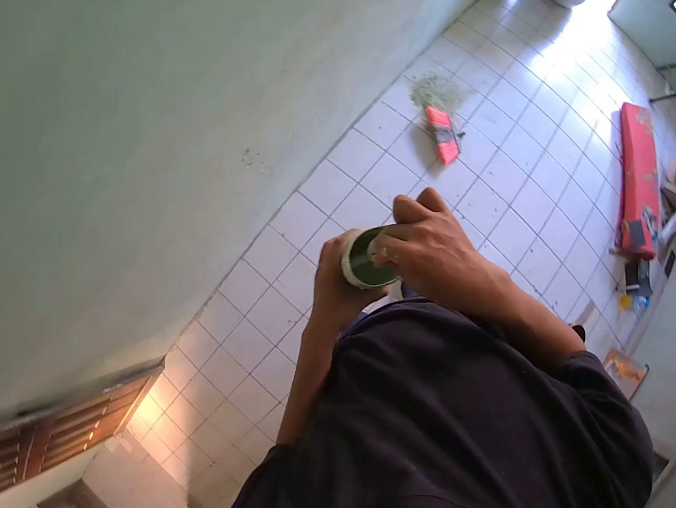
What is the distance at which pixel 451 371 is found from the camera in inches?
11.26

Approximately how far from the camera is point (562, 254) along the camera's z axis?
4.455 feet

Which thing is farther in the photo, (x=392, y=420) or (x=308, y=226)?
(x=308, y=226)

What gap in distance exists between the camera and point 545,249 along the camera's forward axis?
4.471 ft

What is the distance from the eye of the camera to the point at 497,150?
1.436 meters

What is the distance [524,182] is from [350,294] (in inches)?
55.52

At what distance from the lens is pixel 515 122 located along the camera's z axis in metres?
1.443

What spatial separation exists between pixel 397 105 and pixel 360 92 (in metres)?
0.244

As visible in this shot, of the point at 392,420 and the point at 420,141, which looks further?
the point at 420,141

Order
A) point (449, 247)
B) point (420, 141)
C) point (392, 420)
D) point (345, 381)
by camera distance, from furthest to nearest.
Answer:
point (420, 141) → point (345, 381) → point (449, 247) → point (392, 420)

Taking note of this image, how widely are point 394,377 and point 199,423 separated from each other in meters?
1.693

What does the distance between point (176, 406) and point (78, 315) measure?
101.3 cm

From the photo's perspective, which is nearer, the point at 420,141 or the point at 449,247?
the point at 449,247

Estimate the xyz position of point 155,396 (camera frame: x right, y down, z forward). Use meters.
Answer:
(-1.082, 0.863, 1.555)

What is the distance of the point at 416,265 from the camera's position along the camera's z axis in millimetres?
302

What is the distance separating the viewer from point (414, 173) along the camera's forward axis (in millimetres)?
1481

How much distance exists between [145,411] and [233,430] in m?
0.641

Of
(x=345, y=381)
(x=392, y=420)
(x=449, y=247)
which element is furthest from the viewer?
(x=345, y=381)

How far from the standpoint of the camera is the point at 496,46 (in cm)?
149.7

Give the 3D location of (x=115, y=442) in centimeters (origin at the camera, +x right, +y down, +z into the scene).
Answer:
(-158.8, 139.1, 159.4)

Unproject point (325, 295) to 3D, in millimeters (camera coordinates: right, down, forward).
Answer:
(-17, 59, 452)

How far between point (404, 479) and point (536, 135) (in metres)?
1.806

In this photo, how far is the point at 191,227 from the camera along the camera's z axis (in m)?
1.314
